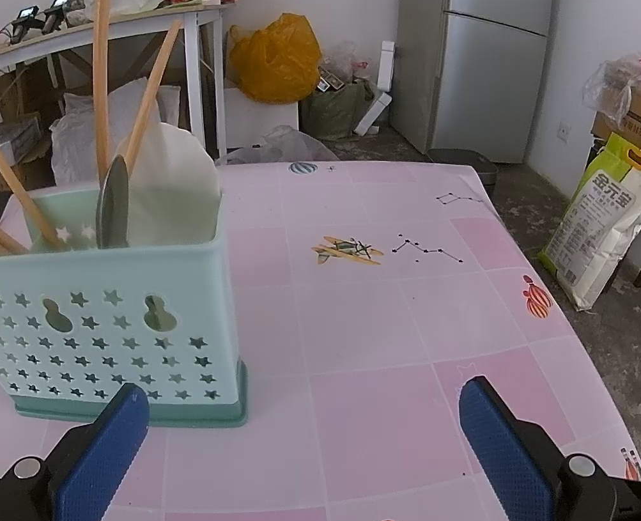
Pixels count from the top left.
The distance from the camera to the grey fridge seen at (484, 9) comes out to 136.5 centimeters.
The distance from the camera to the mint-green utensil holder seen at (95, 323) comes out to 17.3 centimeters.
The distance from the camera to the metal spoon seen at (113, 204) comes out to 16.1 centimeters.
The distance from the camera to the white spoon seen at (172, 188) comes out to 19.1 centimeters.
